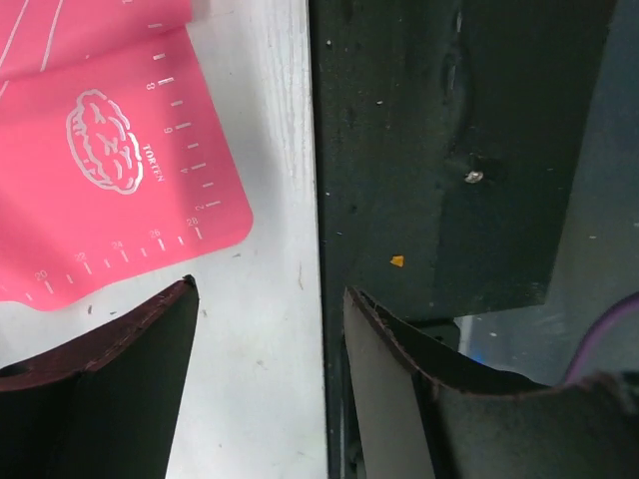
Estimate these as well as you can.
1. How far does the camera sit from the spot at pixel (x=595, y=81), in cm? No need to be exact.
21
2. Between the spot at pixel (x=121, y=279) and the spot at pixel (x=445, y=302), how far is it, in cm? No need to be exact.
18
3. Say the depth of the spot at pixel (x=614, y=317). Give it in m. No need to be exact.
0.29
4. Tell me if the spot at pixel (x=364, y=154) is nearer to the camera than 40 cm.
Yes
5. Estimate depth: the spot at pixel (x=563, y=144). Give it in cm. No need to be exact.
22
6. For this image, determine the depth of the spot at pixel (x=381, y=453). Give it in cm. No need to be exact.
9
